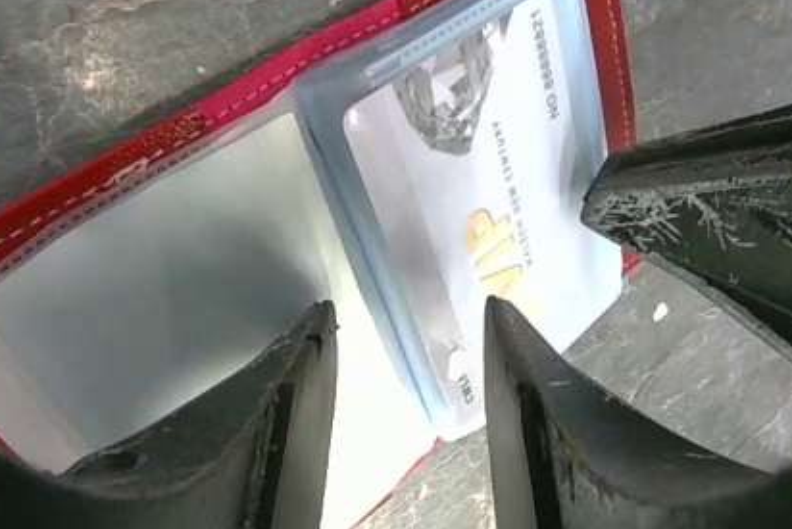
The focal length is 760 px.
To be level with the white VIP credit card @ (504, 183), the gripper must still advance 29 millimetres.
The lateral move that lines the hand up with the white VIP credit card @ (504, 183) is 21 millimetres right.
